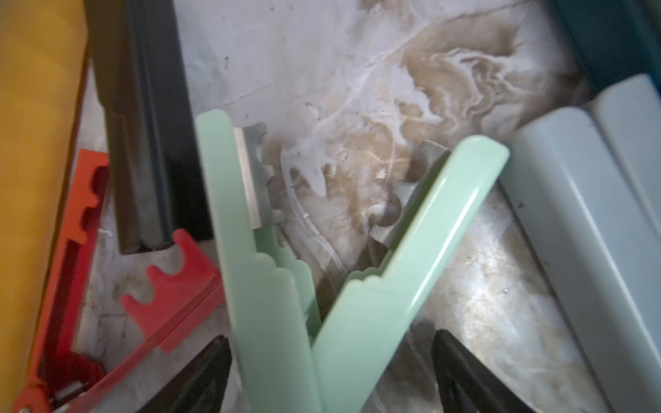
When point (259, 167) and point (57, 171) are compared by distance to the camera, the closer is point (259, 167).
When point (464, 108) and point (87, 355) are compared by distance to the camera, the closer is point (464, 108).
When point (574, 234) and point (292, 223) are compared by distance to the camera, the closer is point (574, 234).
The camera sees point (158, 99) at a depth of 104 millimeters.
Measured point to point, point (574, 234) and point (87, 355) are 241 millimeters apart.
